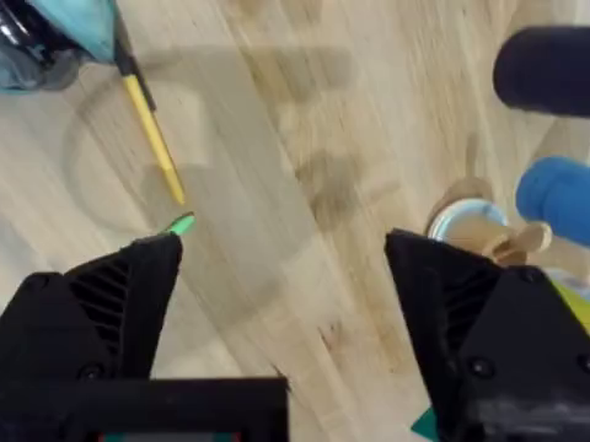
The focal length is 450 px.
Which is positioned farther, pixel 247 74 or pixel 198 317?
pixel 198 317

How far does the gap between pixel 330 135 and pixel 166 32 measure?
0.160m

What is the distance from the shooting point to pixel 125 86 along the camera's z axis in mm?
342

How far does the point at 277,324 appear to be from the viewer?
0.464 metres

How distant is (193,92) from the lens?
360mm

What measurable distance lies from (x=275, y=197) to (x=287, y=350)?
17.4 centimetres

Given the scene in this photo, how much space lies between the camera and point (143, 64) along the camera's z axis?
13.48 inches

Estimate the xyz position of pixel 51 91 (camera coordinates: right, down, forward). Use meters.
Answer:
(-0.185, -0.098, 0.333)

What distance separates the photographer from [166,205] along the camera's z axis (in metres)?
0.388

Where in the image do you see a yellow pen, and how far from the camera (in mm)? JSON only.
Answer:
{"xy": [154, 129], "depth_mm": 356}

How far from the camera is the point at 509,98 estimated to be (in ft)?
1.380

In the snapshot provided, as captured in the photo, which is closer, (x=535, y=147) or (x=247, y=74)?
(x=247, y=74)

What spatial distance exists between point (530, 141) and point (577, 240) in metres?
0.106

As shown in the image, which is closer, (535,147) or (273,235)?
(273,235)

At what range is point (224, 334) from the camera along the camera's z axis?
1.485ft

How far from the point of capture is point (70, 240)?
37.8cm

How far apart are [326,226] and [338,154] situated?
0.235ft

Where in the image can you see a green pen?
(181,224)

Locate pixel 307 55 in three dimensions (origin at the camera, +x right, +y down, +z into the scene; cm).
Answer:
(1.0, -13.8, 37.2)
